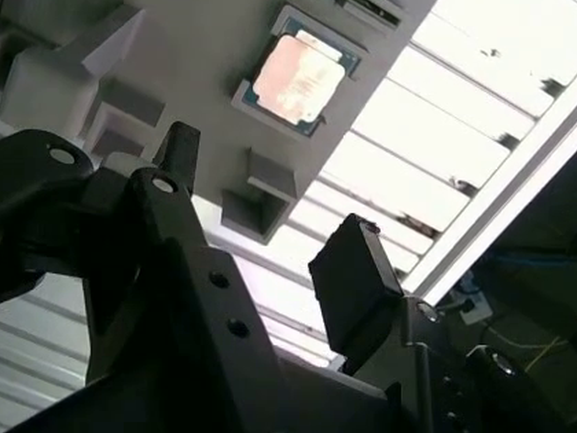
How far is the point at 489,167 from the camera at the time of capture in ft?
1.225

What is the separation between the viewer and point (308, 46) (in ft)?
1.004

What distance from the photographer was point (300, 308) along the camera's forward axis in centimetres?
42.3

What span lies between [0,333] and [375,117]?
336mm

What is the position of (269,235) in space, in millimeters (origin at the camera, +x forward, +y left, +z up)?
(338, 12, -12)

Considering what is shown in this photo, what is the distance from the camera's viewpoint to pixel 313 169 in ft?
1.179

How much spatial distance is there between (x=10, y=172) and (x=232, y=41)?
9.67 inches

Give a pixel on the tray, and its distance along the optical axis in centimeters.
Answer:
(194, 4), 30.4 centimeters

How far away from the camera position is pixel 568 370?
1.597 meters

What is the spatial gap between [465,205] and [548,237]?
3.480 feet

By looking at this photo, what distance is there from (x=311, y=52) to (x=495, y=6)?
110 mm

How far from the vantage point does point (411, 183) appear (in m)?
0.376

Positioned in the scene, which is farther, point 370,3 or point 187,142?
point 370,3

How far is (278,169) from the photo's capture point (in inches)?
13.69

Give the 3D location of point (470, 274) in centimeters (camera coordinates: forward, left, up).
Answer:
(136.8, -43.8, -14.0)

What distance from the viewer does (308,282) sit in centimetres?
41.1

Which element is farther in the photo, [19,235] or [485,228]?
[485,228]

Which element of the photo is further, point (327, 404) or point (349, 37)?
point (349, 37)
